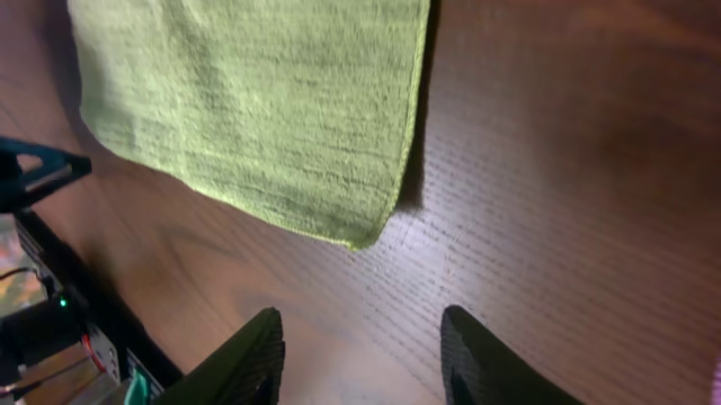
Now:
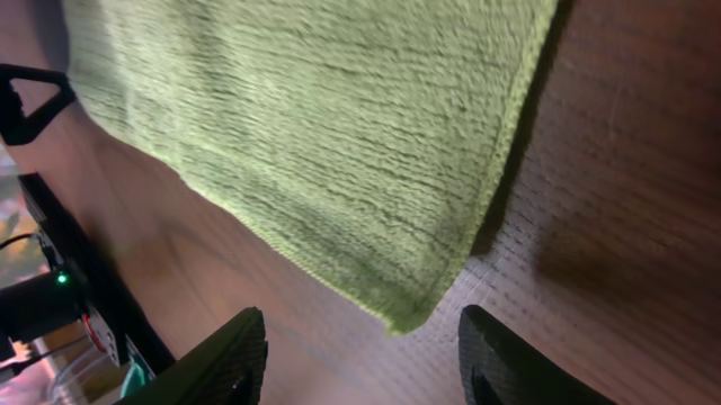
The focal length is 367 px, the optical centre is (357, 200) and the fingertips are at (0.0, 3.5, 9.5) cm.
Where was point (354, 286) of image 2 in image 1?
[326, 231]
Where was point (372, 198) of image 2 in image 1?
[335, 170]
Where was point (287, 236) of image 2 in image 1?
[275, 209]
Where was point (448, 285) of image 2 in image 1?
[388, 215]
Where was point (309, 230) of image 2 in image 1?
[291, 202]
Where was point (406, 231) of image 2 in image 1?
[359, 188]
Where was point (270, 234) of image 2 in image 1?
[262, 211]
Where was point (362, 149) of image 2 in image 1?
[325, 135]
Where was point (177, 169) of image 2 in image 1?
[180, 177]
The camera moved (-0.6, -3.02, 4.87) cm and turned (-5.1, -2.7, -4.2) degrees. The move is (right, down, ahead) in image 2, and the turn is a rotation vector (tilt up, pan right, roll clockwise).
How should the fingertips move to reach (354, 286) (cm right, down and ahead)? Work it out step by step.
Same point in image 1: (326, 231)
Lens distortion: small
Corrected for the turn = (326, 231) rotated by (5.1, 2.7, 4.2) degrees = (342, 197)
Parallax in y = 197 - 286 = -89 px
Pixels from centre = 197 - 200 = -3 px
Depth = (focal length * move down - pixels from centre * move ahead) / parallax = (367 * (-3.02) - (-3) * 4.87) / (-89) = (-1108.34 - (-14.61)) / (-89) = -1093.73 / (-89) = 12.3 cm
Right of the camera = (x - centre x) * depth / focal length = (354 - 357) * 12.3 / 367 = -0.1 cm
Down from the camera = (y - centre y) * depth / focal length = (286 - 200) * 12.3 / 367 = 2.9 cm
Offset = (right, down, depth) - fingertips = (-0.1, 2.9, 12.3) - (0.0, 3.5, 9.5) = (-0.1, -0.6, 2.8) cm
Between the fingers? no
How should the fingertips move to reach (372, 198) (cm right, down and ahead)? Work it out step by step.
Same point in image 1: (335, 170)
Lens distortion: small
Corrected for the turn = (335, 170) rotated by (5.1, 2.7, 4.2) degrees = (356, 136)
Parallax in y = 136 - 198 = -62 px
Pixels from centre = 136 - 200 = -64 px
Depth = (focal length * move down - pixels from centre * move ahead) / parallax = (367 * (-3.02) - (-64) * 4.87) / (-62) = (-1108.34 - (-311.68)) / (-62) = -796.66 / (-62) = 12.8 cm
Right of the camera = (x - centre x) * depth / focal length = (372 - 357) * 12.8 / 367 = 0.5 cm
Down from the camera = (y - centre y) * depth / focal length = (198 - 200) * 12.8 / 367 = -0.1 cm
Offset = (right, down, depth) - fingertips = (0.5, -0.1, 12.8) - (0.0, 3.5, 9.5) = (0.5, -3.6, 3.3) cm
Between the fingers? no
